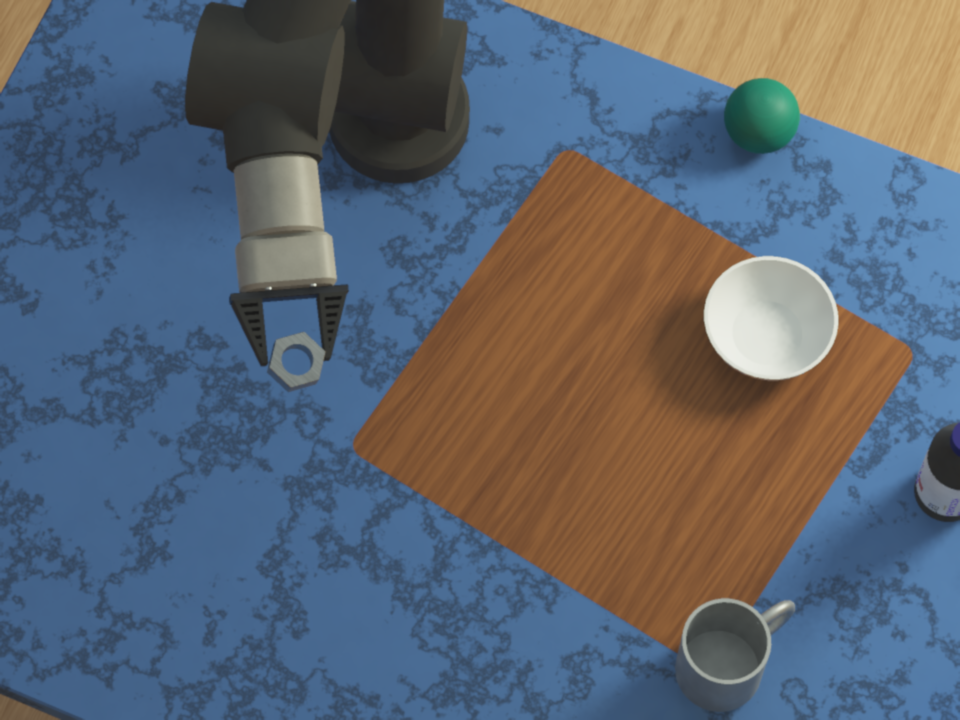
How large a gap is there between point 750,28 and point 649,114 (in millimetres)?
823

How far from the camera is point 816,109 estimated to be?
3.454 meters

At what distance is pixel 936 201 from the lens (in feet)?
8.771

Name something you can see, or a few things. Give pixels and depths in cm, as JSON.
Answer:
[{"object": "ball", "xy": [761, 115], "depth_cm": 263.3}, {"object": "mug", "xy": [726, 652], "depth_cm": 250.5}]

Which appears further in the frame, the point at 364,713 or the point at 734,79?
the point at 734,79

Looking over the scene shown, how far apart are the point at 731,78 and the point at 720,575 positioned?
106.2cm

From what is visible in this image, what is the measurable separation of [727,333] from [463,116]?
30.0 centimetres

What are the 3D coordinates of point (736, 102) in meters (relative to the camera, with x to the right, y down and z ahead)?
(0.223, -0.224, 2.646)

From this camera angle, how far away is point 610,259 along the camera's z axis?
8.684 ft

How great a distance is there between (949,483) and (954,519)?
0.265 ft

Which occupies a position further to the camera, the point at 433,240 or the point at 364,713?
the point at 433,240

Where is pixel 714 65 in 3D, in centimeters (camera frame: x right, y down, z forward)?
(26.8, -33.7, 347.4)

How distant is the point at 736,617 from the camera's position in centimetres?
247.3

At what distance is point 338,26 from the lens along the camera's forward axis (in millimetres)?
2317

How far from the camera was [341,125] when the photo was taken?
2.656m

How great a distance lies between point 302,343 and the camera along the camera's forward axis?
229.0 centimetres

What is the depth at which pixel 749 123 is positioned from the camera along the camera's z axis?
263.7 centimetres

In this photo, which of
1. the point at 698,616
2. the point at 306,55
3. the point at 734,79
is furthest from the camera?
the point at 734,79
